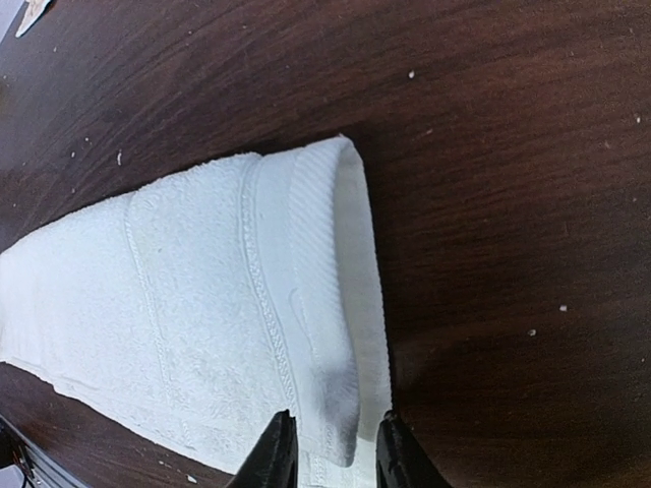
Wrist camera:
hey which is further back, the point at <558, 61> or the point at <54, 228>
Reply in plain English.
Between the point at <558, 61> and the point at <54, 228>, the more distant from the lens is the point at <54, 228>.
Depth to the cream towel at <193, 305>, please. In centimetres, please. Reply in plain English.
The distance between the camera and the cream towel at <193, 305> comes out to 12.1 cm.
Estimate depth: the point at <41, 127>. In centimetres, please. Reply in plain English.
Looking through the camera, the point at <41, 127> is about 21.5 cm away.
Camera-to-point at <482, 474> range, in centimetres? Reply in plain English.
The distance from the camera to the point at <482, 474> is 9.1 cm.
i need the depth for the point at <623, 338>
In centimetres, please. Reply in plain English.
The z-distance from the camera to the point at <623, 338> is 7.5 cm.
